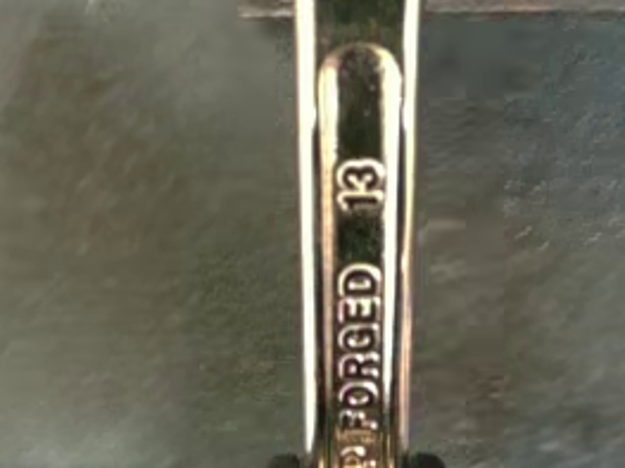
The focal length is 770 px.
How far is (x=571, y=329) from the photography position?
0.293 metres

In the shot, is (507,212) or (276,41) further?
(276,41)

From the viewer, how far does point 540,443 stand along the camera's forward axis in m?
0.286

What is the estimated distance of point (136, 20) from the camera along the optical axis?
1.316ft

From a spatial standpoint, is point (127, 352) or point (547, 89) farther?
point (127, 352)

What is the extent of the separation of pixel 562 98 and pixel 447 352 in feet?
0.379

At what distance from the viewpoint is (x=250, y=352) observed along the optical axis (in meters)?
0.333

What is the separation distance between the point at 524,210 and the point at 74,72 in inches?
9.55

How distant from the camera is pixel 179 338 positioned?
1.134ft

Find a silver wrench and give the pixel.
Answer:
(357, 150)

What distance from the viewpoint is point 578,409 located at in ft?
0.934

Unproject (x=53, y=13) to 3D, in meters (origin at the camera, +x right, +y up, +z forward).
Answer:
(-0.141, 0.121, 0.421)

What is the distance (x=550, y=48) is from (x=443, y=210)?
3.29 inches

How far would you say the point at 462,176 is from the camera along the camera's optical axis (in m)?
0.322

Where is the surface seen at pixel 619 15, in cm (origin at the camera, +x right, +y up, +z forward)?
(12.9, 9.2, 31.8)

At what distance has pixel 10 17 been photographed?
16.94 inches

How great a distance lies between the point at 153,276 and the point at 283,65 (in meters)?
0.116

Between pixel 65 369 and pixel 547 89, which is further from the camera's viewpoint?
pixel 65 369
